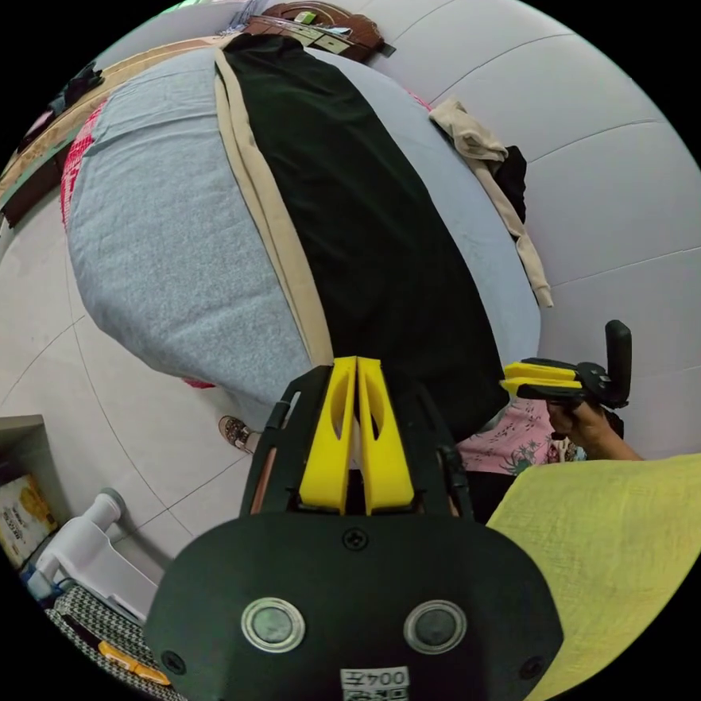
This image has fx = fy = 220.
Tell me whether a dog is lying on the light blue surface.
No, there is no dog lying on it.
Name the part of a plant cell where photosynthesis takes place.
The chloroplast
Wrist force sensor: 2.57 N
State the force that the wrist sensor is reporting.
The wrist sensor is reporting 2.57 N.
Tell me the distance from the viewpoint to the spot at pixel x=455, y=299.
approx. 262 millimeters
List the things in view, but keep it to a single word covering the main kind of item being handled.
Clothing
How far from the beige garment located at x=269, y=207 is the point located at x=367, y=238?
approx. 97 millimeters
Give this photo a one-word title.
Laundry
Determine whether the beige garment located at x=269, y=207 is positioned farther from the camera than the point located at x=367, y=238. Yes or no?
no
